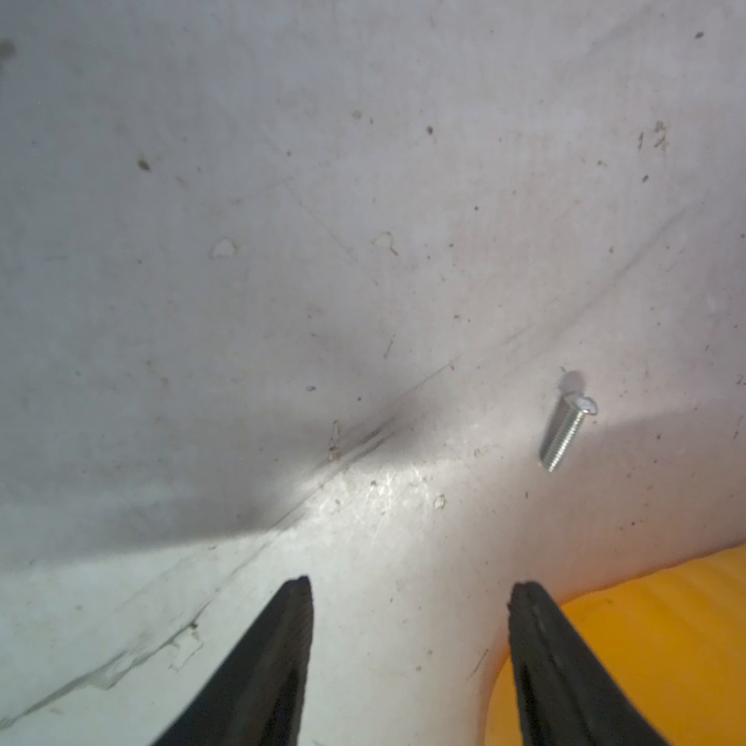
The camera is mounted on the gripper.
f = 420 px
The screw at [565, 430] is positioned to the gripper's right.
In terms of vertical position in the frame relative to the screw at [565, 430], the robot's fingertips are further down.
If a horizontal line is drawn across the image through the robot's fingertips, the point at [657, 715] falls below it.
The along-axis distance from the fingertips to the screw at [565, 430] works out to 4 cm.
